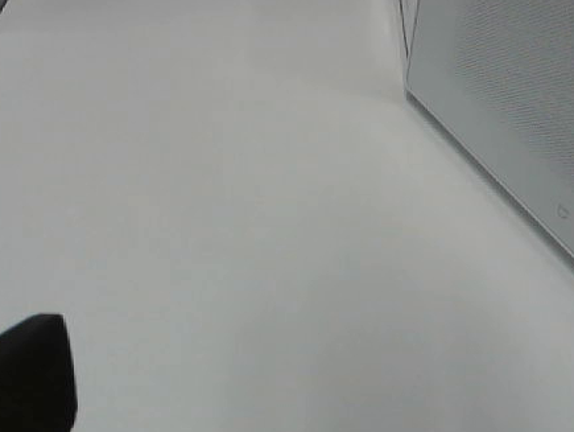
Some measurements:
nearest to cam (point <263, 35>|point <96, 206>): Point <96, 206>.
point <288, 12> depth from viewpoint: 61 cm.
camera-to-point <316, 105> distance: 52 cm.
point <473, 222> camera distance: 44 cm.
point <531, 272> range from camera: 41 cm.
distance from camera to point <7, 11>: 62 cm.
